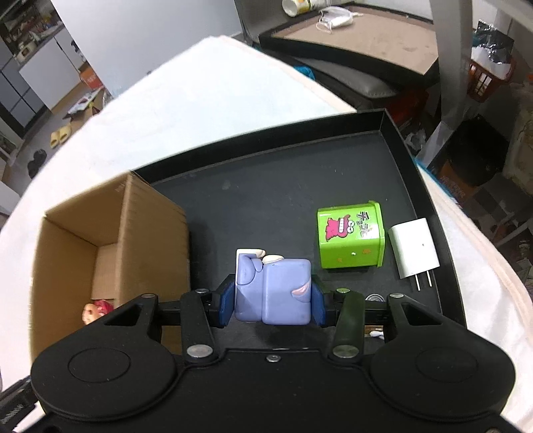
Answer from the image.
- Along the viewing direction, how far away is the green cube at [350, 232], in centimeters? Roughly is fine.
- Its depth is about 16 centimeters.
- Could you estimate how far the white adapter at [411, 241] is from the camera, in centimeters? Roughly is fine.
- Its depth is about 18 centimeters.
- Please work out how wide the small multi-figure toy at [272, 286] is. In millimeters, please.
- It's about 37 millimeters across.
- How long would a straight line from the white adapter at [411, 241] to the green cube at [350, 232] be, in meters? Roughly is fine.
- Best guess: 0.06 meters.
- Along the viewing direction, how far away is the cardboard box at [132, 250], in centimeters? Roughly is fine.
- Estimated at 14 centimeters.
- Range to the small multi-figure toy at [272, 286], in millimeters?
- About 118 millimeters.
